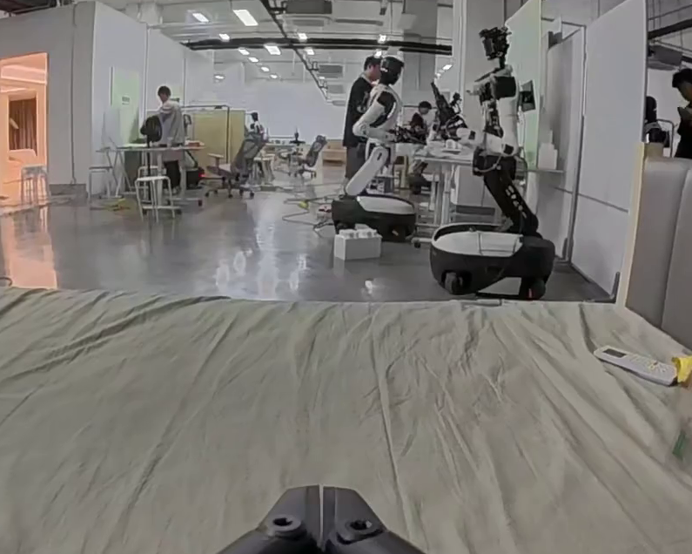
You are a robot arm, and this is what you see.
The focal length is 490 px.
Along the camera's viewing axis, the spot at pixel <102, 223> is 4.82 meters out.
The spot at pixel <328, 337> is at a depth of 0.84 meters.
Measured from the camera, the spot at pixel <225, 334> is 0.83 meters away.
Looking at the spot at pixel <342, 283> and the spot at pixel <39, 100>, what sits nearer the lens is the spot at pixel <342, 283>.
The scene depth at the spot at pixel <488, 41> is 2.55 meters.
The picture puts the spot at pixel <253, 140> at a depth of 6.71 meters.
